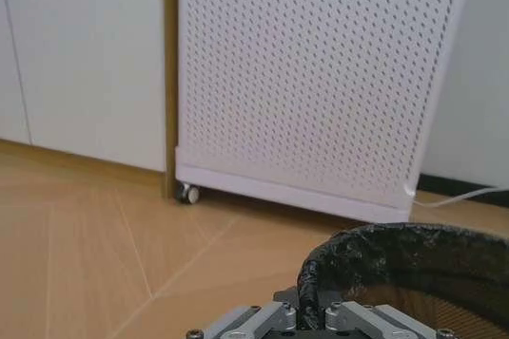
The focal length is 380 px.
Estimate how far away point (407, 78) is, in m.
0.701
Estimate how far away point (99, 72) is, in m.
0.859
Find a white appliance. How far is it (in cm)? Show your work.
Pixel: (310, 78)
Edge pixels: (180, 95), (436, 100)
Size in the image = sqrt((436 - 180)^2 + (100 - 95)^2) = 256 px
True size: about 54.2 cm
Depth = focal length * true size / size in the image = 380 * 54.2 / 256 = 80.5 cm
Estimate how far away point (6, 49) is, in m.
0.901
